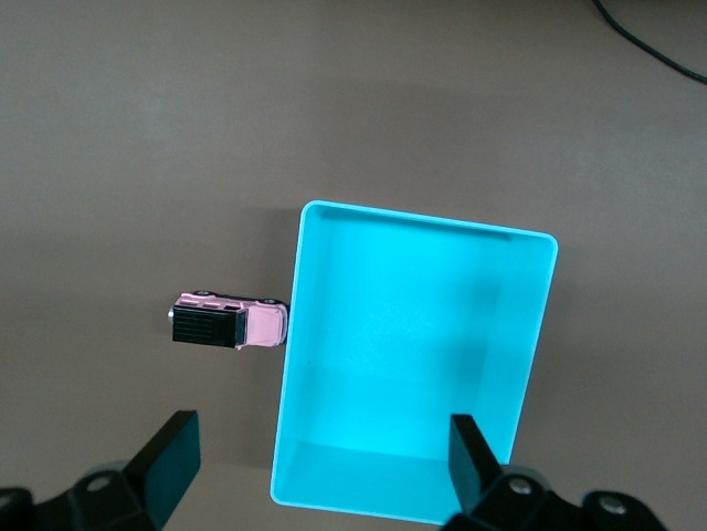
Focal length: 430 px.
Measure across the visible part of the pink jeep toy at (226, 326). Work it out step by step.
True span ≈ 5.7 cm
Endpoints: (225, 345), (230, 296)
Apparent span = √((230 - 225)² + (345 - 296)²) = 49 px
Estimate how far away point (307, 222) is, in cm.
42.1
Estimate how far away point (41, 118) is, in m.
0.473
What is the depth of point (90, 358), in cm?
51.8
